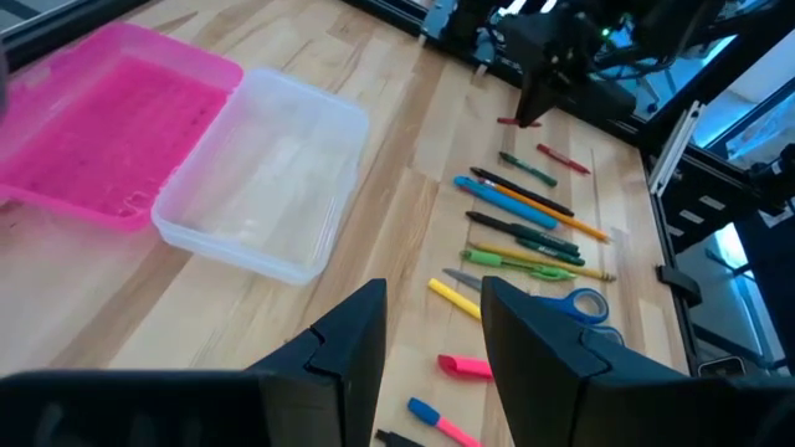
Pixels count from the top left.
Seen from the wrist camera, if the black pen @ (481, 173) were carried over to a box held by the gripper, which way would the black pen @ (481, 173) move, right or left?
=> left
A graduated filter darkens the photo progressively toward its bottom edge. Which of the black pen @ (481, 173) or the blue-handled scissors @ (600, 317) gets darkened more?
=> the blue-handled scissors
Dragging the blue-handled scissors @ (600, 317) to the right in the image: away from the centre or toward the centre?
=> away from the centre
